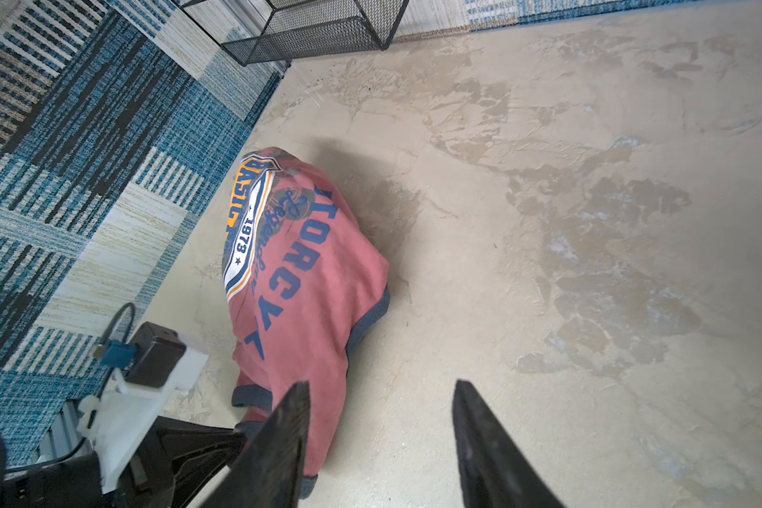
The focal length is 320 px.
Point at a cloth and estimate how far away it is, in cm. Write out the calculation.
Pixel: (306, 271)
Opposite edges: (232, 322), (376, 320)
Size in the image = √((376 - 232)² + (322 - 320)²) = 144 px
Actual size ≈ 13.0 cm
Depth = focal length × actual size / size in the image = 320 × 13.0 / 144 = 28.9 cm
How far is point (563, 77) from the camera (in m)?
0.325
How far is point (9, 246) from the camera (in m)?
0.464
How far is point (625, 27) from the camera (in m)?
0.313
